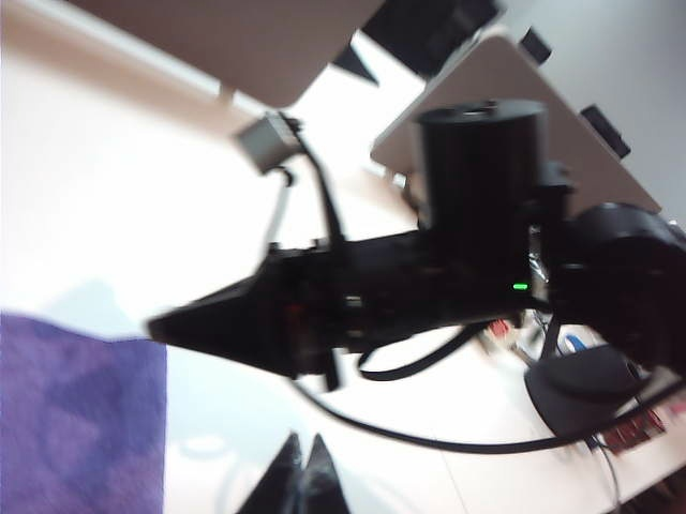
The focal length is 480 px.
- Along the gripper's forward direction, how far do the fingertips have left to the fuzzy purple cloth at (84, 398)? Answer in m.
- about 0.185 m
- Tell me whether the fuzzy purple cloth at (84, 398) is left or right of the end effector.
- left
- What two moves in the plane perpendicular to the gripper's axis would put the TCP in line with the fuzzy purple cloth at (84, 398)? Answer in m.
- 0.180 m left; 0.172 m down
